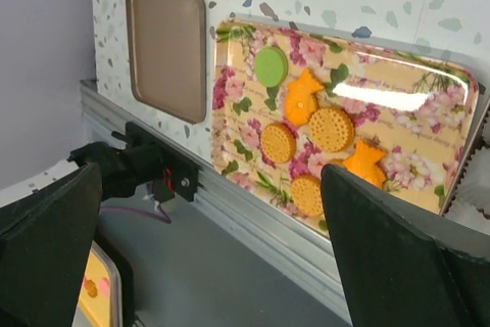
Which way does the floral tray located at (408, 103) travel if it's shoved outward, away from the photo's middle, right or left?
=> right
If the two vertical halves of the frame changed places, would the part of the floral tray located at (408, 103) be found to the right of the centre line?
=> no
